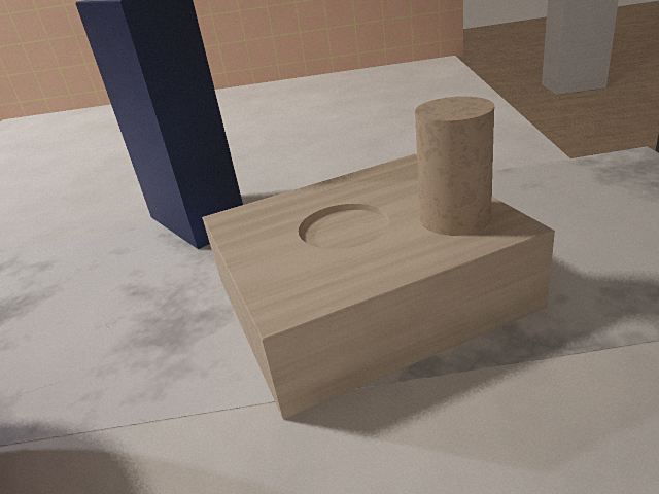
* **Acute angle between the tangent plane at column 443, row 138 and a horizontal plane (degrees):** 90 deg
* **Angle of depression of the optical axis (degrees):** 31 deg
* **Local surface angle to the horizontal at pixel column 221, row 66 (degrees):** 90 deg
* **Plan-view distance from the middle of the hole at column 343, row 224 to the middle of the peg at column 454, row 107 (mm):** 58mm
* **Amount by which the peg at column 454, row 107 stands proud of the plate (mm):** 57mm
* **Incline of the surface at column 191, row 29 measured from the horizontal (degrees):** 90 deg
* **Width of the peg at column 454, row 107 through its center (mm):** 35mm
